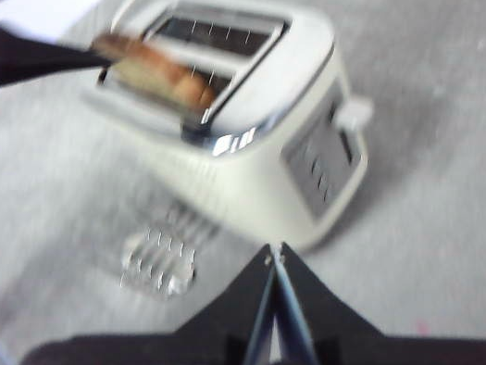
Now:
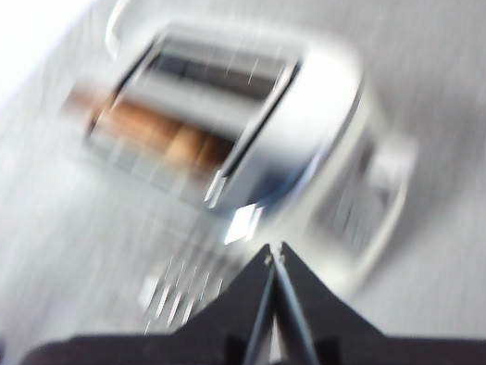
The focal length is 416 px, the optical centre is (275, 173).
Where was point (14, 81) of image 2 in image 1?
hidden
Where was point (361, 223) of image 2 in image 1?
[326, 169]
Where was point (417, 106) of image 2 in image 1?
[384, 97]
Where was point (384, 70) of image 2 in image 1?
[359, 67]
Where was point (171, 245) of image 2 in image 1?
[156, 202]
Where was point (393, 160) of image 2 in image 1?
[355, 111]
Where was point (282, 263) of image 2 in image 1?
on the gripper
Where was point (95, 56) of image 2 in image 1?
hidden
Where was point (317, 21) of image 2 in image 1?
hidden
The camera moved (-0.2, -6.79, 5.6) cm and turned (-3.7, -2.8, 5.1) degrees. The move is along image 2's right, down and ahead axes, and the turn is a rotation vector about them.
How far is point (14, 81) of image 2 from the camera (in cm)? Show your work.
Same point in image 1: hidden, so can't triangulate
Depth by eye ≈ 83.0 cm
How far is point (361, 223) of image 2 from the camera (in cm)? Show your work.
Same point in image 1: (326, 169)
Lens distortion: small
With the camera's turn undone = (326, 169) rotated by (3.7, 2.8, -5.1) degrees = (345, 137)
Parallax in y = 137 − 223 = -86 px
Pixels from centre = 137 − 173 = -36 px
Depth = (focal length × move down − pixels from centre × move ahead) / parallax = (416 × (-6.79) − (-36) × 5.6) / (-86) = (-2824.64 − (-201.6)) / (-86) = -2623.04 / (-86) = 30.5 cm
